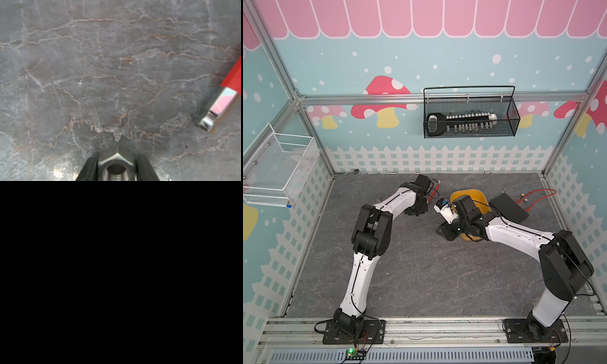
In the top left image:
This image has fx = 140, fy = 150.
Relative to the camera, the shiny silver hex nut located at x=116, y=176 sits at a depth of 9 cm.
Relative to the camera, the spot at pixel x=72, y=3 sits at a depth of 8 cm.
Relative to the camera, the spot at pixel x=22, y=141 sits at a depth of 9 cm.
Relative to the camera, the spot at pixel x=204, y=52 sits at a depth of 9 cm.
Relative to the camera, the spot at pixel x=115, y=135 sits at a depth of 9 cm.
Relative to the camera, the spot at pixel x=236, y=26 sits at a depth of 9 cm.
